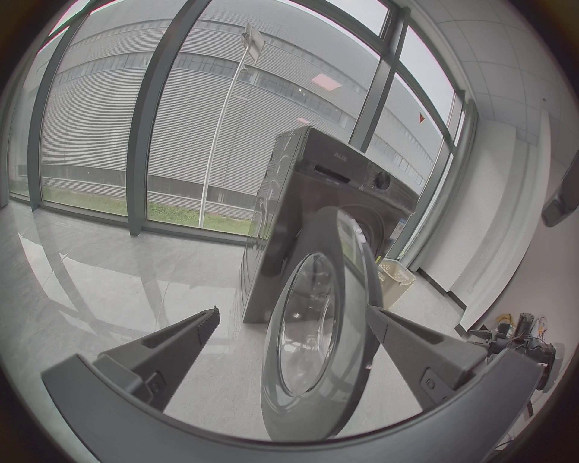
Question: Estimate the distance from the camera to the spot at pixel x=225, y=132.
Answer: 863 millimetres

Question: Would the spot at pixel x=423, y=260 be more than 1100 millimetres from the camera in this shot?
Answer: yep

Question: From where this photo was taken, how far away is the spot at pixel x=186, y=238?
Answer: 1050 millimetres

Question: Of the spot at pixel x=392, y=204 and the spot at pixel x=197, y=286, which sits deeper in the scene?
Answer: the spot at pixel x=197, y=286

